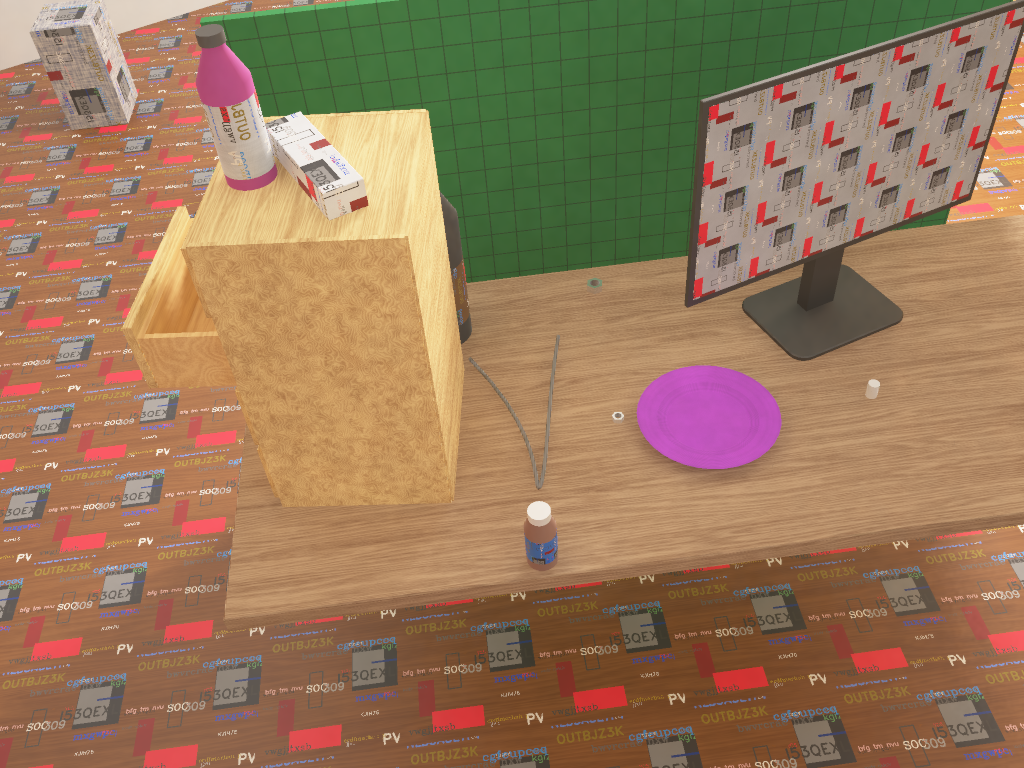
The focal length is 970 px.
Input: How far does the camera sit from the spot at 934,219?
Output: 2.06 m
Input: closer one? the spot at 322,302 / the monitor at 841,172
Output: the spot at 322,302
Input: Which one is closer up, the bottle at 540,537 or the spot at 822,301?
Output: the bottle at 540,537
